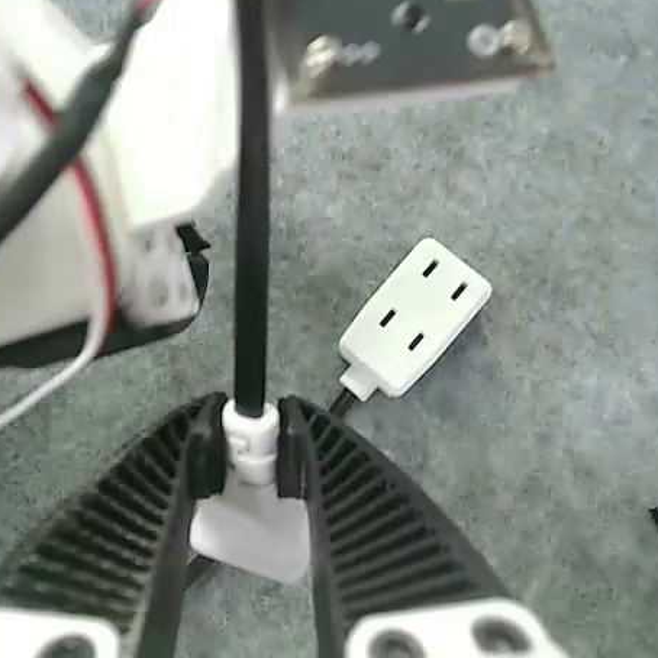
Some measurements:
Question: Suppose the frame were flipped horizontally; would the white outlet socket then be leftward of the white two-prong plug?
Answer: Yes.

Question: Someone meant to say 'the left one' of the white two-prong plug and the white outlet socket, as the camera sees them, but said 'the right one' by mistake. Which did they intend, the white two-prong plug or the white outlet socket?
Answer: The white two-prong plug.

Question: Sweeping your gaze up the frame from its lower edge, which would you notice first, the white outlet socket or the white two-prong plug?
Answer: The white two-prong plug.

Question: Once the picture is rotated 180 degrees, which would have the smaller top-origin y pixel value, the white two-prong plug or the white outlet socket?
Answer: The white two-prong plug.

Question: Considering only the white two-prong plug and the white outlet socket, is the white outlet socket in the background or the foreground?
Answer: The background.

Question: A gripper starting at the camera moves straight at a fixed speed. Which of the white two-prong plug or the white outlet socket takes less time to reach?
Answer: The white two-prong plug.

